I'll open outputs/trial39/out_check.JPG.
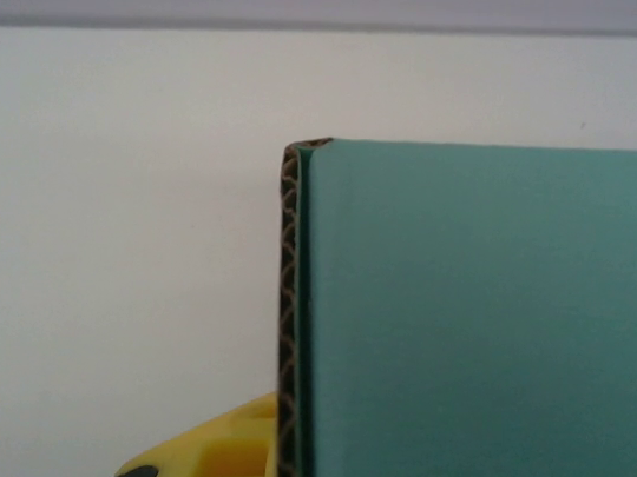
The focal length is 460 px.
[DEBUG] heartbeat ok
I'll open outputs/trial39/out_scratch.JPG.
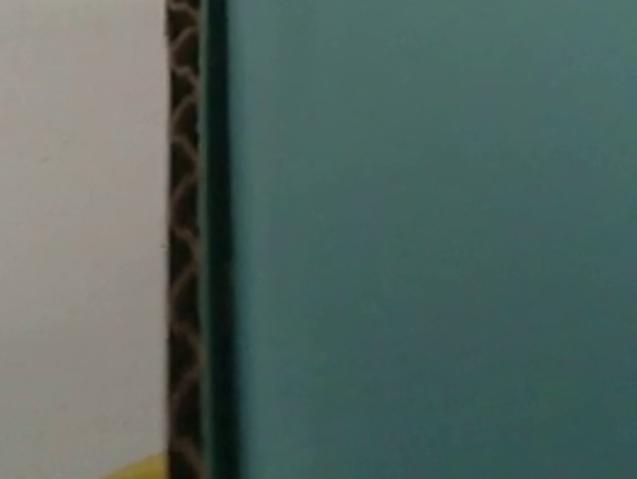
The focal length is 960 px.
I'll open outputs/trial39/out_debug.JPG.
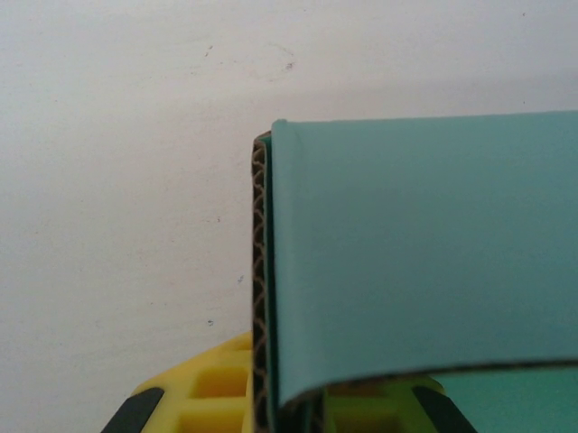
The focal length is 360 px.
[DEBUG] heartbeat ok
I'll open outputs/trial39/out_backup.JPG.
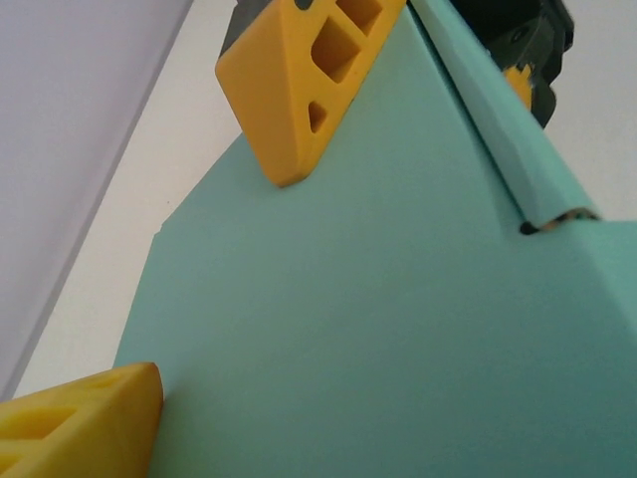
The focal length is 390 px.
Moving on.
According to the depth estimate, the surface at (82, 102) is 51.2 cm from the camera.
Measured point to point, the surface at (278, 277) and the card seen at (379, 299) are 2.7 cm apart.
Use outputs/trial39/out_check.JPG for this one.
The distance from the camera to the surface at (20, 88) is 33.6 cm.
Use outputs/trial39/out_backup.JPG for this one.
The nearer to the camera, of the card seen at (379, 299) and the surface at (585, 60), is the card seen at (379, 299).
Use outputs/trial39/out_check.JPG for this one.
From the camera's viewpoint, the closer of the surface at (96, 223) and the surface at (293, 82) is the surface at (96, 223).
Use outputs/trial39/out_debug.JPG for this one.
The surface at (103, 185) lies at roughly 14.4 cm from the camera.
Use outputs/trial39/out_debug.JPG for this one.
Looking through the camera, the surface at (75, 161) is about 14.8 cm away.
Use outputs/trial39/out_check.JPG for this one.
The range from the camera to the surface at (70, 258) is 25.4 cm.
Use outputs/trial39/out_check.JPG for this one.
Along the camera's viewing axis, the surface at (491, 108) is 34.1 cm out.
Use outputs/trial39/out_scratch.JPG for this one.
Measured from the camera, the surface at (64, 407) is 13.5 cm away.
